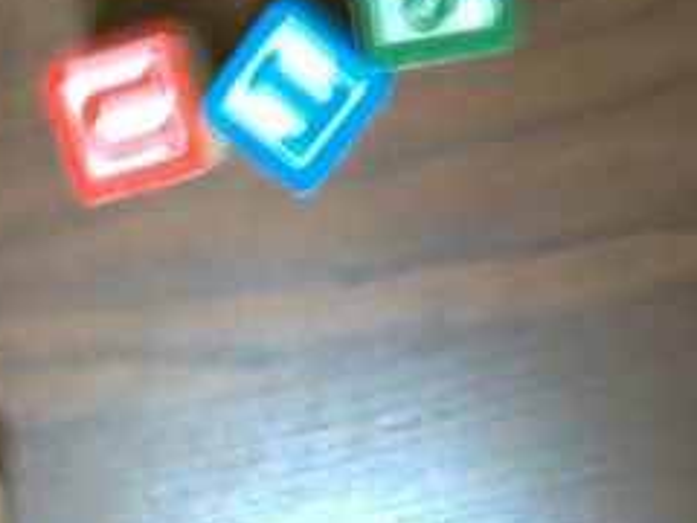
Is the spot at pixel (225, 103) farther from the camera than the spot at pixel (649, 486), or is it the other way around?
The spot at pixel (649, 486).
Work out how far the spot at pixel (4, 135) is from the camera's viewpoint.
Approx. 23cm.
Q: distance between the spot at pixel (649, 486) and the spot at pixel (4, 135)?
Approx. 19cm.
